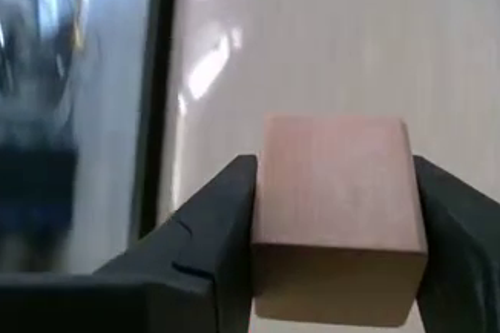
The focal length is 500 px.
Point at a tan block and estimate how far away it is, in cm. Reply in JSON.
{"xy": [341, 246], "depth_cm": 7.7}
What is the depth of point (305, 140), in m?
0.090
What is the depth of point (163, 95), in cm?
46.6
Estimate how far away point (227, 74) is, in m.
0.394
